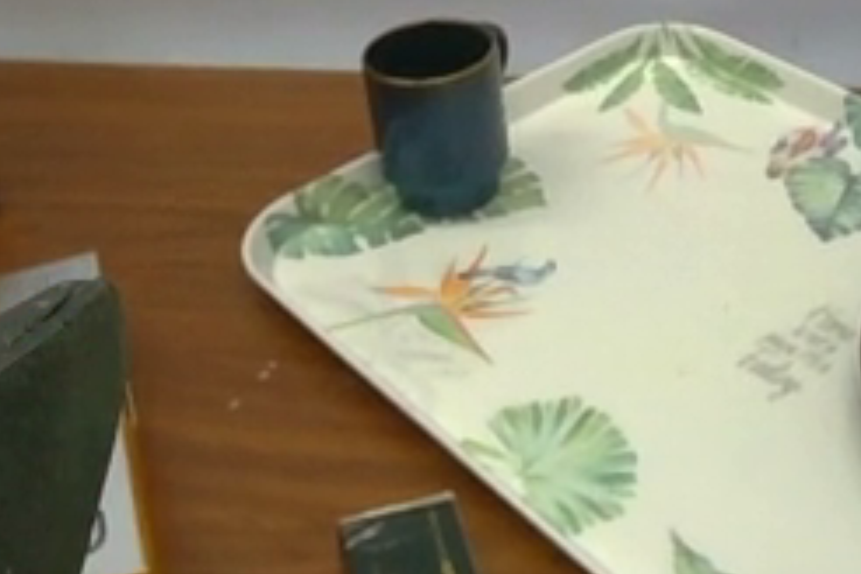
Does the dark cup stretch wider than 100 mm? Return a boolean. False
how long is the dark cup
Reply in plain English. My estimate is 93 mm.
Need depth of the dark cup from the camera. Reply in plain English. That's 671 mm.
